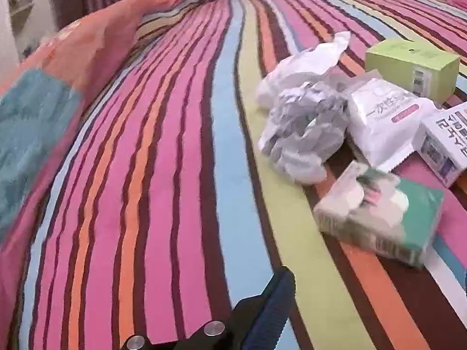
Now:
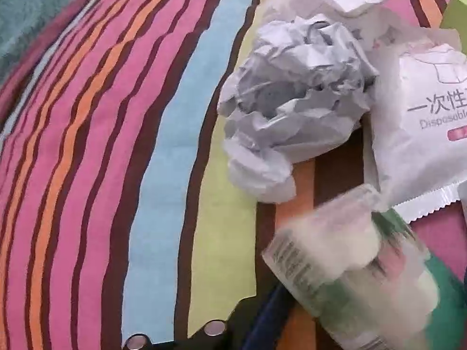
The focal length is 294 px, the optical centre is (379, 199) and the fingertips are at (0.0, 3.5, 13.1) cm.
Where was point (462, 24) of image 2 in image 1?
[378, 64]
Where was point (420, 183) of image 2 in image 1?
[388, 149]
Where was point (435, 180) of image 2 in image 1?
[395, 145]
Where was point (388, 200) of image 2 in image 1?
[373, 163]
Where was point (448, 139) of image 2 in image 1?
[393, 122]
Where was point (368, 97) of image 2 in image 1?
[346, 113]
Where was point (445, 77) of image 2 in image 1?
[379, 94]
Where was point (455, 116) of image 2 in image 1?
[392, 110]
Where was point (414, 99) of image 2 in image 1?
[367, 110]
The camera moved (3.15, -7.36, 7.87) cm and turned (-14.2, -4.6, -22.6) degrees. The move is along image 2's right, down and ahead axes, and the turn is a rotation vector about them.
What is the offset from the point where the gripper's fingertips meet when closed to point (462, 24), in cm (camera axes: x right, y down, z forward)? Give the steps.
Match in image 1: (378, 64)
Lens distortion: too large to triangulate
Depth by eye: about 15.3 cm
Right of the camera: about 5.2 cm
Down from the camera: about -10.8 cm
Offset = (right, down, depth) - fingertips = (5.2, -10.8, 15.3) - (0.0, 3.5, 13.1) = (5.2, -14.3, 2.2) cm
Between the fingers? no
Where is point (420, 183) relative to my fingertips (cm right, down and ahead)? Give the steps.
Match in image 1: (388, 149)
Lens distortion: small
Corrected for the turn = (388, 149) rotated by (14.2, 4.6, 22.6) degrees = (448, 83)
Shift in y = 83 - 183 = -100 px
Pixels from centre = 83 - 199 = -116 px
Depth = (focal length * move down - pixels from centre * move ahead) / shift = (294 * (-7.36) - (-116) * 7.87) / (-100) = (-2163.84 - (-912.92)) / (-100) = -1250.92 / (-100) = 12.5 cm
Right of the camera = (x - centre x) * depth / focal length = (420 - 379) * 12.5 / 294 = 1.7 cm
Down from the camera = (y - centre y) * depth / focal length = (183 - 199) * 12.5 / 294 = -0.7 cm
Offset = (right, down, depth) - fingertips = (1.7, -0.7, 12.5) - (0.0, 3.5, 13.1) = (1.7, -4.2, -0.6) cm
Between the fingers? no
